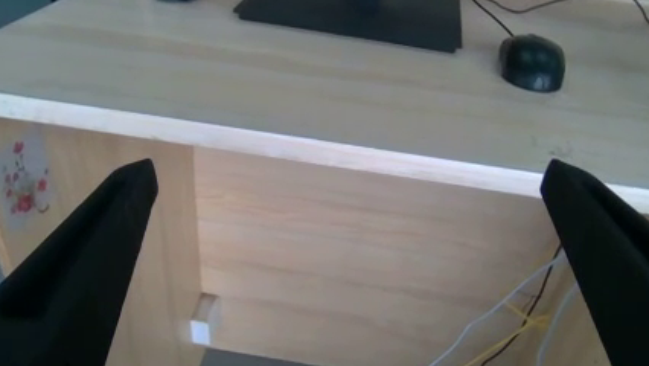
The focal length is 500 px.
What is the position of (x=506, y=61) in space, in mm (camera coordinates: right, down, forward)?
(162, -107, 440)

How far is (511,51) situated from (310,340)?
2.893 ft

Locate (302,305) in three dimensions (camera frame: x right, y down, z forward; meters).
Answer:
(-0.048, 0.270, 1.080)

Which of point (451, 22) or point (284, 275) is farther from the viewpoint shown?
point (284, 275)

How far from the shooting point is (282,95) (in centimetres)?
36.6

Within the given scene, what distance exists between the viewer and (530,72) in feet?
1.387

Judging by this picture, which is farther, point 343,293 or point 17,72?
point 343,293

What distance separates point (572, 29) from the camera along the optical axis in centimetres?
58.0

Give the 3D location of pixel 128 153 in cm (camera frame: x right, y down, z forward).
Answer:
(-25.3, -3.8, 63.3)

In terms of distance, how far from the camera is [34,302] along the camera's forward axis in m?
0.083

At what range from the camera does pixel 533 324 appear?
38.37 inches

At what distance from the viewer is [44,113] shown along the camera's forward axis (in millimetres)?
333

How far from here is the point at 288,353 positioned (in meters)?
1.185

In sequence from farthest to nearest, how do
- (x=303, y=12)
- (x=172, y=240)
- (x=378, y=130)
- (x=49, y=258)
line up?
(x=172, y=240)
(x=303, y=12)
(x=378, y=130)
(x=49, y=258)

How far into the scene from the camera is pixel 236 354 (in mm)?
1178

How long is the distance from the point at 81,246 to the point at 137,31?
1.307 ft

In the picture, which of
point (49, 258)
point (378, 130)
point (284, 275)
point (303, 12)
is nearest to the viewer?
point (49, 258)

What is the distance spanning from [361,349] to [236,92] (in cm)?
91.2

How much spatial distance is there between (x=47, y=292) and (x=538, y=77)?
422mm

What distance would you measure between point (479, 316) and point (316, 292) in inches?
13.65

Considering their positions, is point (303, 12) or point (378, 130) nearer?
point (378, 130)

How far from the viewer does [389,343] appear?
43.98 inches

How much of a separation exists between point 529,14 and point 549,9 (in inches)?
1.68
